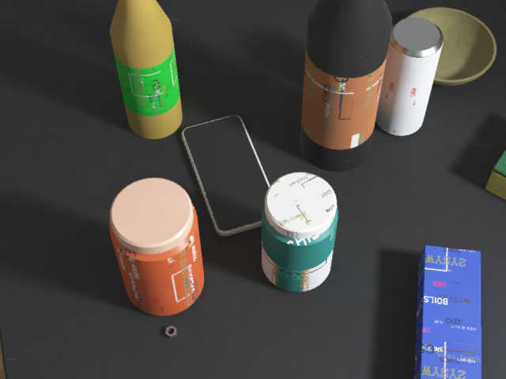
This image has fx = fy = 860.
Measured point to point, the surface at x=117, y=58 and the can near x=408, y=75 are 287 millimeters apart.
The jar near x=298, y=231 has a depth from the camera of 737 millimeters.
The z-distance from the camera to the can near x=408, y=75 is 848 millimeters.
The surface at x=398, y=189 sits 897 millimeters from the camera.
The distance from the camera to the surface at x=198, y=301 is 827 millimeters.
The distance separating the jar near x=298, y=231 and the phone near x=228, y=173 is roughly 183 millimeters.
